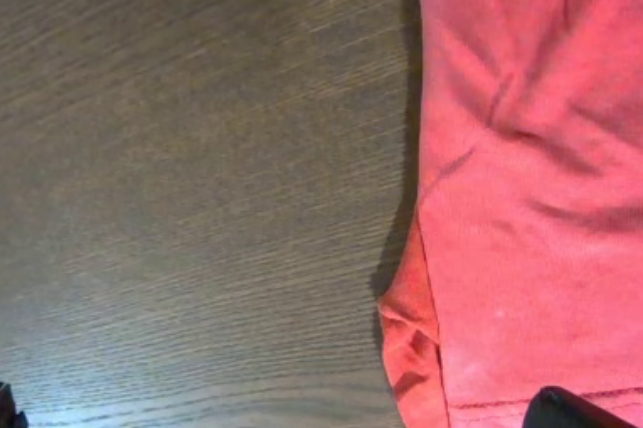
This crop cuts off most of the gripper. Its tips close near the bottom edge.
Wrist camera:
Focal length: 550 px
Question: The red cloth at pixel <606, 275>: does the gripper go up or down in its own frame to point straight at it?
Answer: Go down.

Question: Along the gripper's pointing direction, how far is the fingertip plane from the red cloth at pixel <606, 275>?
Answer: It's 9.4 centimeters.

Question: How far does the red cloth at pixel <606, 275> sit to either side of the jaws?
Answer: Around 11.8 centimeters to the right.

